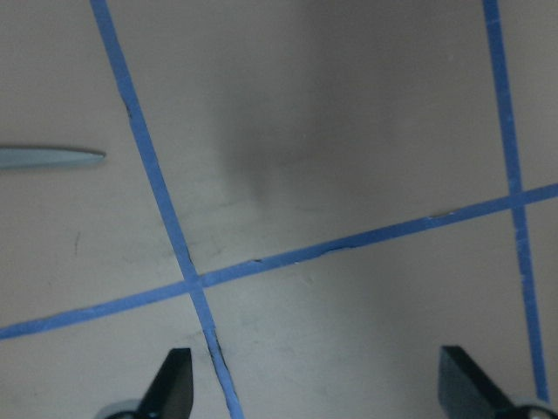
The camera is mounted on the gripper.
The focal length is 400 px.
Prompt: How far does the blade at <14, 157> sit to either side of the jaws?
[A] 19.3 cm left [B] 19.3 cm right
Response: A

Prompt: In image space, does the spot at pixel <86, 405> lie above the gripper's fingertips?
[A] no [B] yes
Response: A

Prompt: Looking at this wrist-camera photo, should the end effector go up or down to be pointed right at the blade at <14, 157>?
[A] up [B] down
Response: A

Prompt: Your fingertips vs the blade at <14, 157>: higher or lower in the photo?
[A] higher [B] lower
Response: B

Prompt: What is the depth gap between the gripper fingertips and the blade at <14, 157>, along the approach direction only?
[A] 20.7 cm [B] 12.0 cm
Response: B

